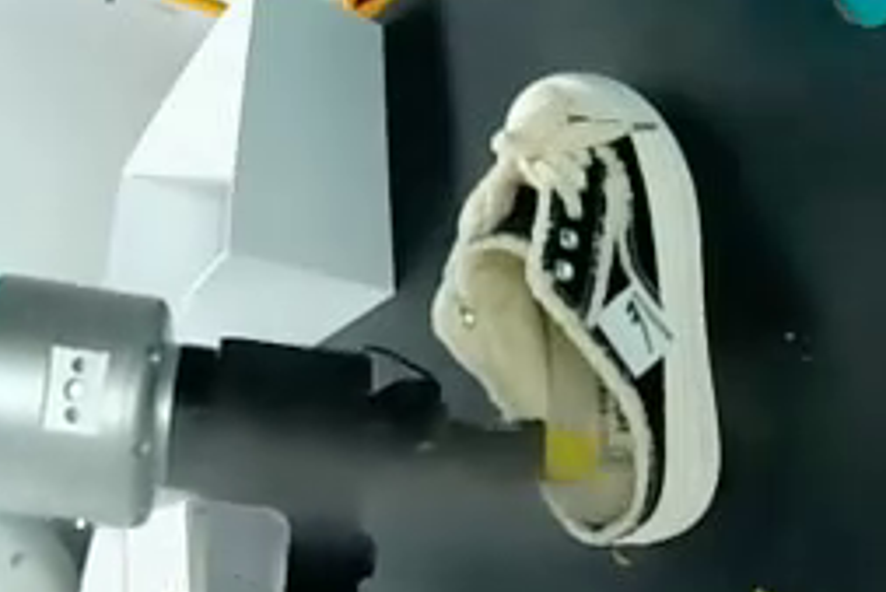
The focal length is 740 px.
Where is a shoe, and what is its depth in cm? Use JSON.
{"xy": [565, 306], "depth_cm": 31.6}
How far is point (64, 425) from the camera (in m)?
0.232
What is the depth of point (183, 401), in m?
0.262
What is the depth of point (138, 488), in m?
0.250
